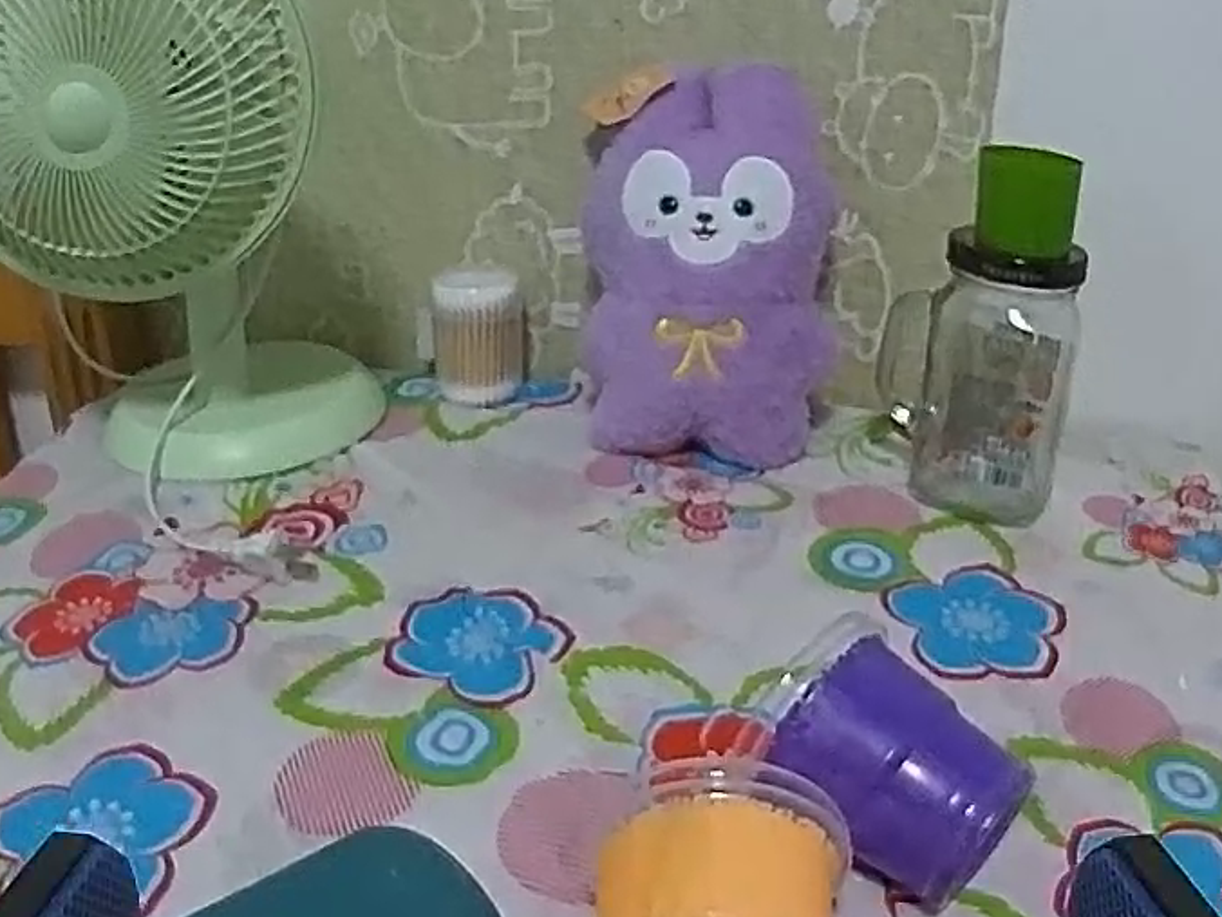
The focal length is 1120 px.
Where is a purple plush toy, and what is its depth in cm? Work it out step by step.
Location: (707, 214)
Edge pixels: (591, 263), (821, 266)
Apparent size = sqrt((821 - 591)**2 + (266 - 263)**2) = 230 px
Actual size ~ 12.4 cm
Depth = focal length * actual size / apparent size = 1120 * 12.4 / 230 = 60.4 cm
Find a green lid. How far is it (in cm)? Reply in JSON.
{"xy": [1029, 189], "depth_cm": 48.1}
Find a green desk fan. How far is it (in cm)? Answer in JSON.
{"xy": [116, 58], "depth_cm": 44.3}
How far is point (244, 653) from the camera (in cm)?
45.2
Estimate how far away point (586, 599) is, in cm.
49.1
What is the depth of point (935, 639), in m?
0.47
